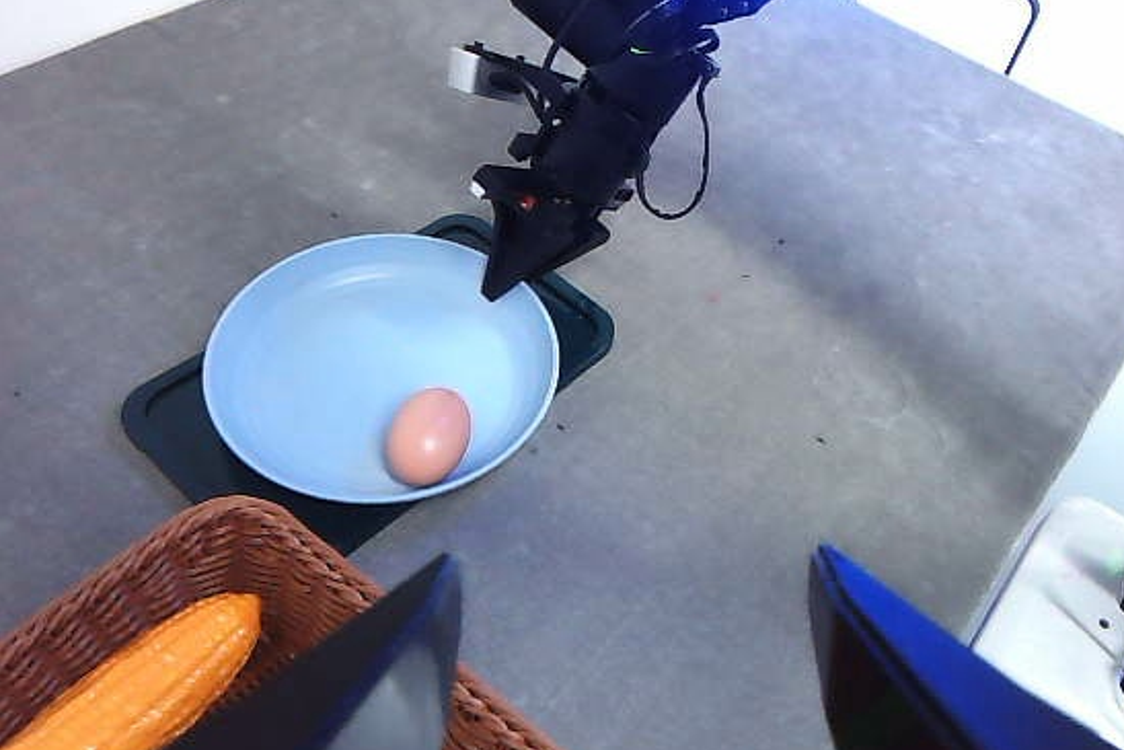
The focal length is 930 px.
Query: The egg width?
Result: The egg: about 46 millimeters.
